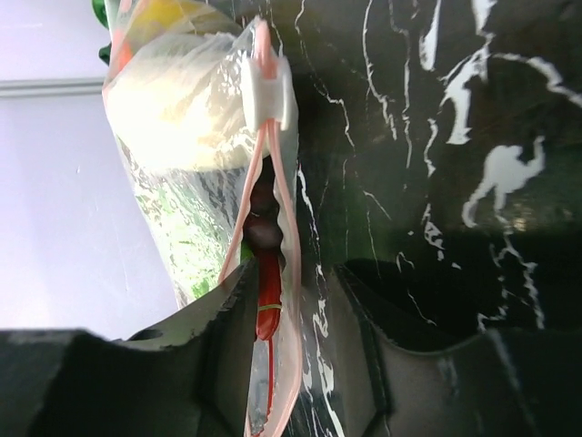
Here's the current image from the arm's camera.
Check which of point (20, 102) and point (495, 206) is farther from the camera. Point (20, 102).
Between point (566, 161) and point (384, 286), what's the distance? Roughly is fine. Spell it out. Seven centimetres.
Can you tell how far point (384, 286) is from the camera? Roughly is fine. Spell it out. Twelve centimetres.
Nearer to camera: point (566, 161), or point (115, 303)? Point (566, 161).
